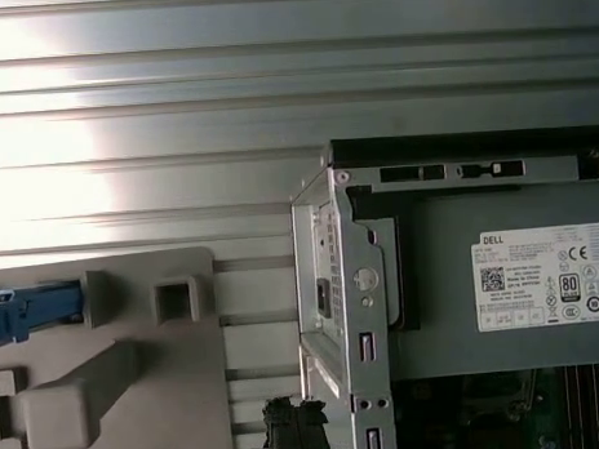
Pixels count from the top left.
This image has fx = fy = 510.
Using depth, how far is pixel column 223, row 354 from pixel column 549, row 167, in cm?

24.4 centimeters

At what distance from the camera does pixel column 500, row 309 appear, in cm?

22.6 centimeters

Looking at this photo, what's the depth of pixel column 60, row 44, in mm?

368 millimeters

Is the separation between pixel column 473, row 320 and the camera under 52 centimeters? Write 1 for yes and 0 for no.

1

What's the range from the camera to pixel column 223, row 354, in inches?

14.4 inches

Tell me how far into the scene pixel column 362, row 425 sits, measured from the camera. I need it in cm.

20.1 centimeters

